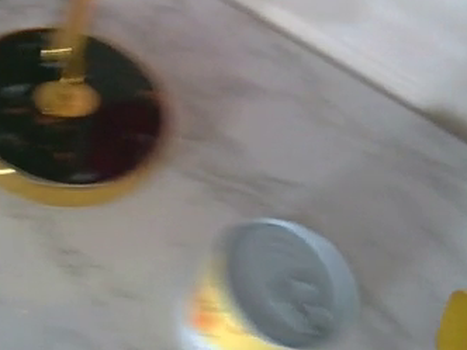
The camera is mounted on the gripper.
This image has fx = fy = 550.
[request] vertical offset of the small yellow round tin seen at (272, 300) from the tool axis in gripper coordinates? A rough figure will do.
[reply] The up/down move of the end effector in its own frame that lines it up with the small yellow round tin seen at (272, 300) is 0.13 meters down.
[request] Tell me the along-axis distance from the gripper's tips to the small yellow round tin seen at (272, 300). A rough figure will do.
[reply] The approach depth from the fingertips to the small yellow round tin seen at (272, 300) is about 0.14 meters.
